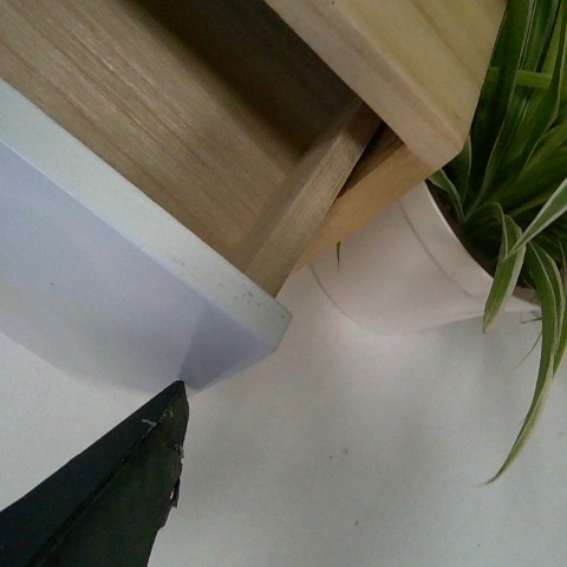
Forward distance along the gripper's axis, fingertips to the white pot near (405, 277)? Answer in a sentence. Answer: The axial distance from the jaws to the white pot near (405, 277) is 18.1 centimetres.
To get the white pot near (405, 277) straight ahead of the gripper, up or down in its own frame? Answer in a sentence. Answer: In the tool frame, the vertical direction toward the white pot near (405, 277) is down.
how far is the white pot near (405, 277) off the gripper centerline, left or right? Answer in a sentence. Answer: Centering the tool tip on the white pot near (405, 277) calls for a sideways translation of 3.6 centimetres to the right.
